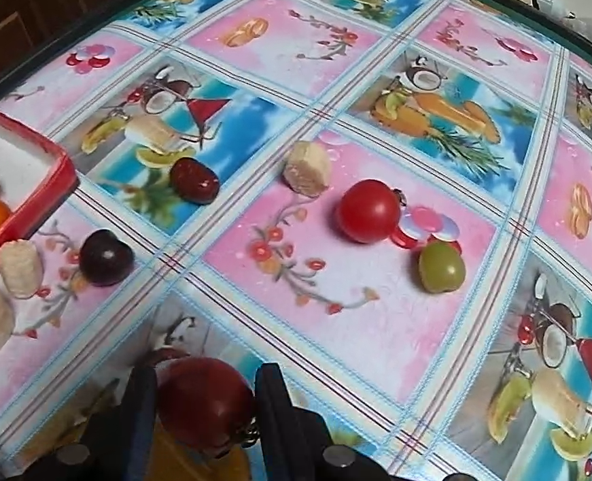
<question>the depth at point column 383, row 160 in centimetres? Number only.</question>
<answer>24.8</answer>
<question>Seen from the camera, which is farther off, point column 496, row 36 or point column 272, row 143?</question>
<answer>point column 496, row 36</answer>
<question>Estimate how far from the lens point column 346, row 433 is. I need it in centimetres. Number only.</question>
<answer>16.5</answer>
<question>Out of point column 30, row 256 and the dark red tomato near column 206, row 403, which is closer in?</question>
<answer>dark red tomato near column 206, row 403</answer>
